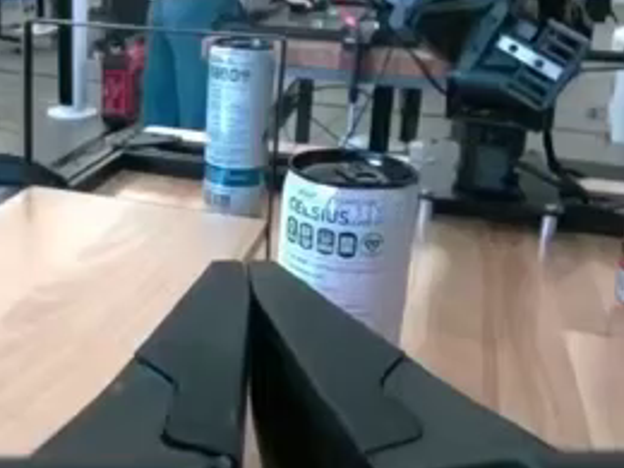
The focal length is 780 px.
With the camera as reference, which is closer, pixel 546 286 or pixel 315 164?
pixel 315 164

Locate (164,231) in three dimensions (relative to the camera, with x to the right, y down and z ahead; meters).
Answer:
(-0.104, -0.002, 0.539)

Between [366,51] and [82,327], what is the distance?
1489 mm

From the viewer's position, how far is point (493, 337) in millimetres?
549

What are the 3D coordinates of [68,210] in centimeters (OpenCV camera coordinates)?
(-18.2, -1.7, 56.0)

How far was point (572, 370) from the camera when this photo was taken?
1.708 ft

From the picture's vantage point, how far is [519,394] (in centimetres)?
48.6

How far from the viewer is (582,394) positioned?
0.495 metres

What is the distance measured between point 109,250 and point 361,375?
451 mm

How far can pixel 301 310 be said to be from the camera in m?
0.089

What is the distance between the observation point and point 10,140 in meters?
3.768

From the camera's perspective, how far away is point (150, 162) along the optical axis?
2.643 ft

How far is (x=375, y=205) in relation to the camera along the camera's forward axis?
32.3 centimetres

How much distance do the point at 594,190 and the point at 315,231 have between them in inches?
21.26

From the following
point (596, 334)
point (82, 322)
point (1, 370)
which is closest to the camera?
point (1, 370)

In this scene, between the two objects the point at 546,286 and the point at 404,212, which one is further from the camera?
the point at 546,286

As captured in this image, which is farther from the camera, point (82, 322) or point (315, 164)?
point (82, 322)

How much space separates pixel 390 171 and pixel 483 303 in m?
0.281

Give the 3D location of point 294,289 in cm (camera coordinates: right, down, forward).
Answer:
(-0.3, 0.7, 9.6)

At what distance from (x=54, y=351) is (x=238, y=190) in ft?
1.103

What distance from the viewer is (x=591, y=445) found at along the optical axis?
1.474 feet

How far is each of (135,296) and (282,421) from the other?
375 mm

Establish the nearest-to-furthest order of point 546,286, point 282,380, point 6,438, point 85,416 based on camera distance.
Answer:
point 85,416
point 282,380
point 6,438
point 546,286
